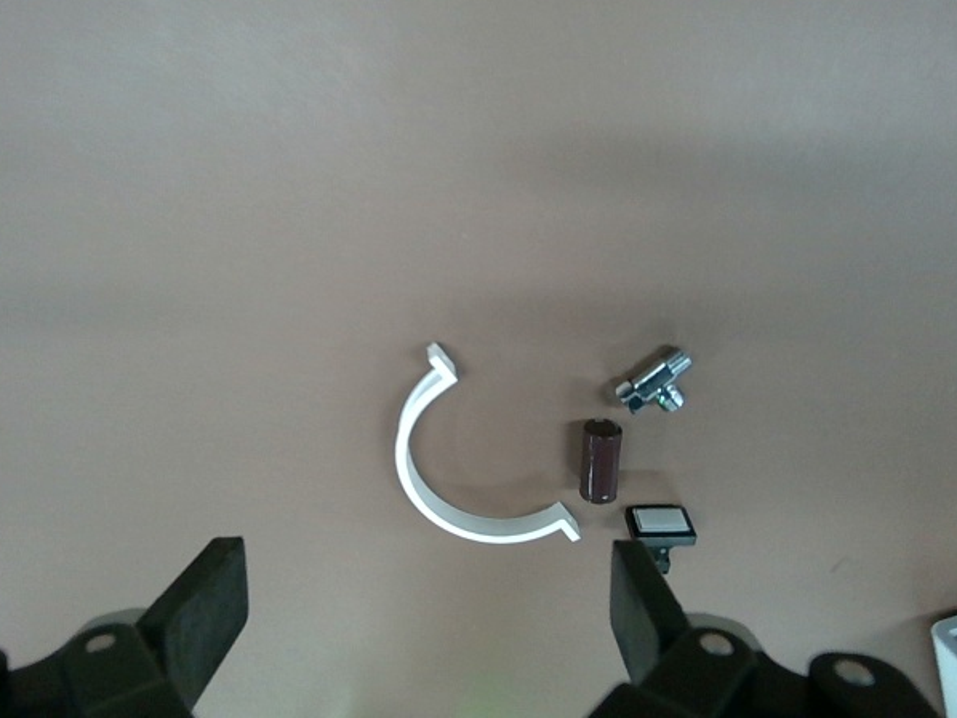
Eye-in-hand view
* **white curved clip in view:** YES
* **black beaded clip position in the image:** Not in view
